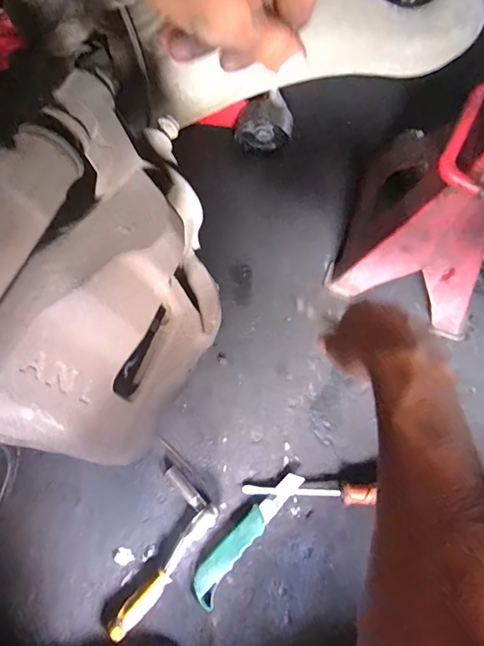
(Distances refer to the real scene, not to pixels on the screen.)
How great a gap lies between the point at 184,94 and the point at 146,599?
0.54 m

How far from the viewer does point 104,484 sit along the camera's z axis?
571 mm

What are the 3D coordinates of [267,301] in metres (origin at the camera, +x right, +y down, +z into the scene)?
(0.037, -0.033, 0.651)

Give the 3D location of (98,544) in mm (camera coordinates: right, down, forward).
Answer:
(-182, 277, 556)

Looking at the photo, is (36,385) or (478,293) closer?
(36,385)

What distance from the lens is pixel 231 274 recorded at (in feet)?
2.15

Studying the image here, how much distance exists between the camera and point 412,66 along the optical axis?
383 millimetres

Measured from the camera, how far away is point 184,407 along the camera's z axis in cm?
60.6

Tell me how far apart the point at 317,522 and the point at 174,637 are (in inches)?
8.34

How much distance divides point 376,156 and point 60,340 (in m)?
0.62

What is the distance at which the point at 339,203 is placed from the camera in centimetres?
68.1

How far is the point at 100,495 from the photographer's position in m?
0.57

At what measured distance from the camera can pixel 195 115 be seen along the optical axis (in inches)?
14.99

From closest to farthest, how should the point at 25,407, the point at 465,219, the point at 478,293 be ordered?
the point at 25,407 < the point at 465,219 < the point at 478,293

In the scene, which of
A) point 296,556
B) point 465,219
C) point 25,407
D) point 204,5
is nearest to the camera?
point 25,407

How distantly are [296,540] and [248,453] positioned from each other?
11.7 cm

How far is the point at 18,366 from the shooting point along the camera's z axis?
5.60 inches

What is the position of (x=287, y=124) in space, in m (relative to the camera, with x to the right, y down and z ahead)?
(0.069, -0.309, 0.666)

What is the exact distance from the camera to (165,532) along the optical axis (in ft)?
1.83

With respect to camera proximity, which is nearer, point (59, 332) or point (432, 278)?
point (59, 332)

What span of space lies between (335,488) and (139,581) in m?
0.27

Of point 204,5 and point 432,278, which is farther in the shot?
point 432,278

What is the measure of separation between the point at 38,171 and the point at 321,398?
0.53 m
